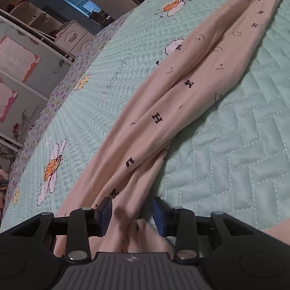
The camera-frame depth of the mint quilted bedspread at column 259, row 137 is 11.4 centimeters.
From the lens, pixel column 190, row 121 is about 15.9 centimeters away.
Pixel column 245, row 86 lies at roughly 14.2 centimeters from the camera.
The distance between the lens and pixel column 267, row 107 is 11.9 centimeters.
